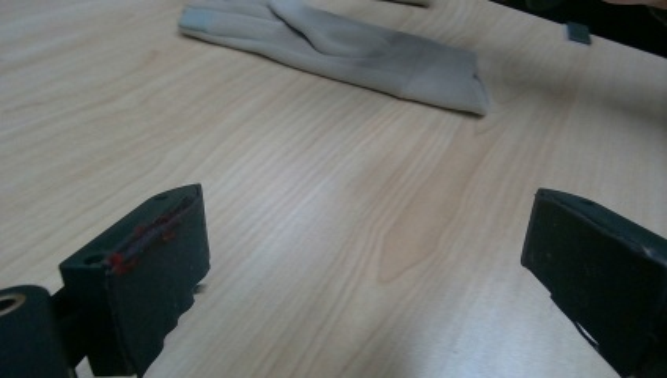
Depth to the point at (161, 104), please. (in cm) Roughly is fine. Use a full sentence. The z-distance from the camera to the point at (161, 104) is 21 centimeters.
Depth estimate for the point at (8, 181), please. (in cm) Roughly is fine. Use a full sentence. The estimated depth of the point at (8, 181) from the camera is 16 centimeters.
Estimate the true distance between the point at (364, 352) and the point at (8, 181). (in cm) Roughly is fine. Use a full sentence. The real-world distance between the point at (364, 352) and the point at (8, 181) is approximately 18 centimeters.
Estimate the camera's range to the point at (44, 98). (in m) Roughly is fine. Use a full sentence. The estimated depth of the point at (44, 98) from the camera is 0.20 meters.
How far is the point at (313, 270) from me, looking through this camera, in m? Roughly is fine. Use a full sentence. The distance between the lens and the point at (313, 270) is 0.15 meters.
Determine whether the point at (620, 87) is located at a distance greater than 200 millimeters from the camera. yes
